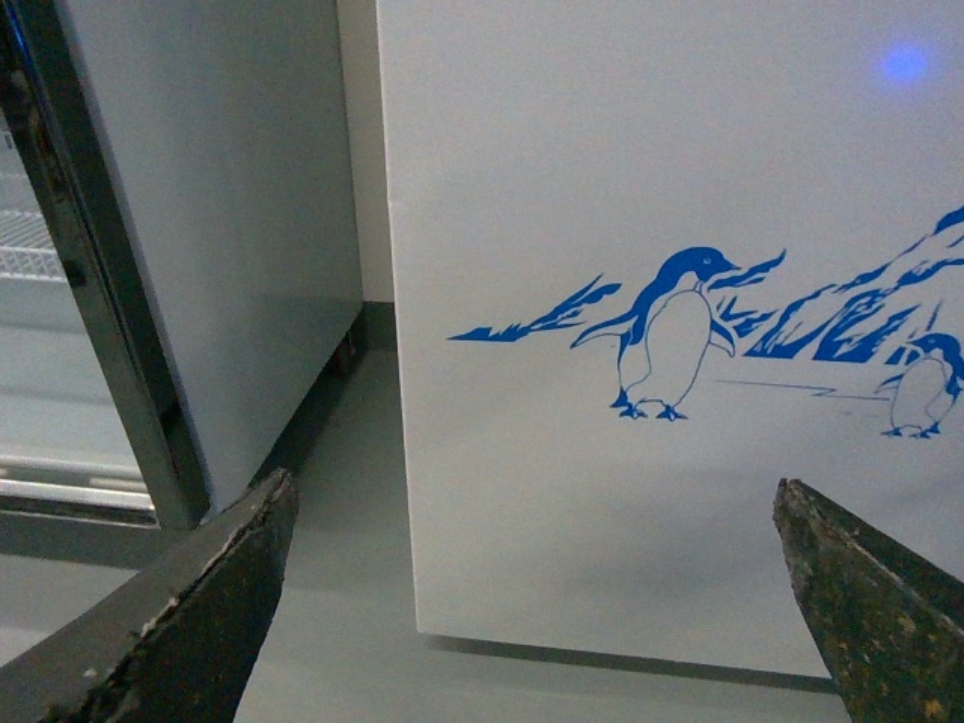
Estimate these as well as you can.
i need the depth for the blue penguin graphic at pixel (928,384)
36.0 cm, roughly.
what's the side-to-side gap from the fingers to the blue penguin graphic at pixel (928,384)
26.2 cm to the right, more or less.
